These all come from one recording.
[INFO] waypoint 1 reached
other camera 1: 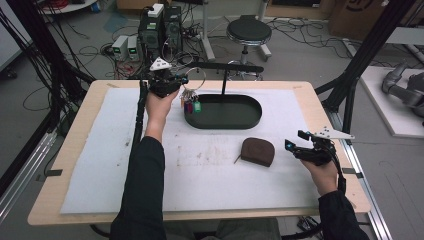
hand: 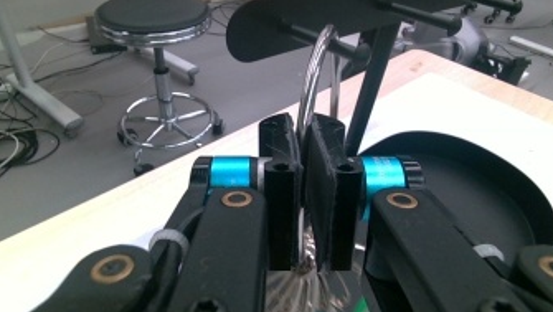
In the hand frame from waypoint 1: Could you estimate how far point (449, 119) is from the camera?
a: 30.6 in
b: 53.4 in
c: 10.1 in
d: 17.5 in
d
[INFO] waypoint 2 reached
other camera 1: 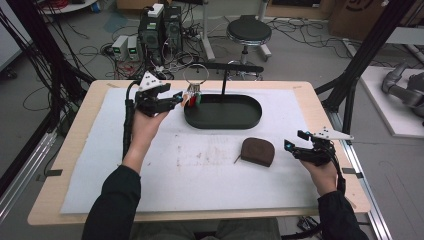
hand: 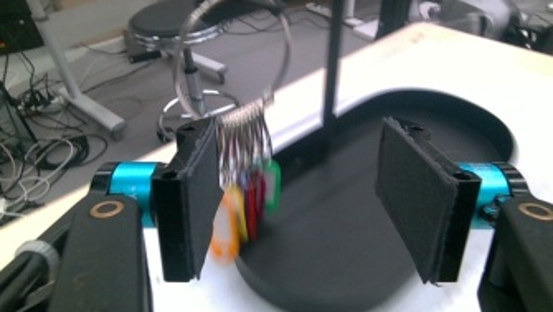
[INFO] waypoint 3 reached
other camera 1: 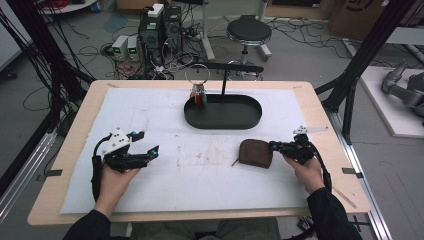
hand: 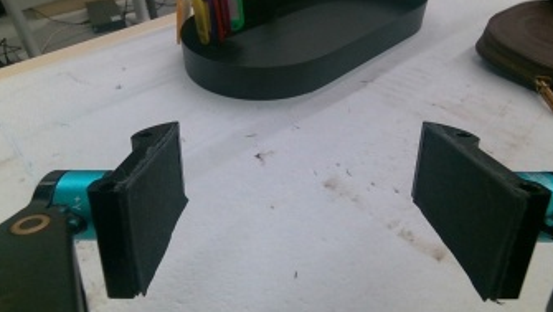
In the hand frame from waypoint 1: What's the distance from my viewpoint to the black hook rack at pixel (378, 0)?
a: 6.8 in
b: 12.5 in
a
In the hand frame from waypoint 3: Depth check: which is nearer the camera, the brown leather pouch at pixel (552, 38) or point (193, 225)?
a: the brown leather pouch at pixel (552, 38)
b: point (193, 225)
b
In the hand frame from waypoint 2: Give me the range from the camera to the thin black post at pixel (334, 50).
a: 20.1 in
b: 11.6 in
b
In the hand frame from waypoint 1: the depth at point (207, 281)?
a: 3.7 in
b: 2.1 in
b
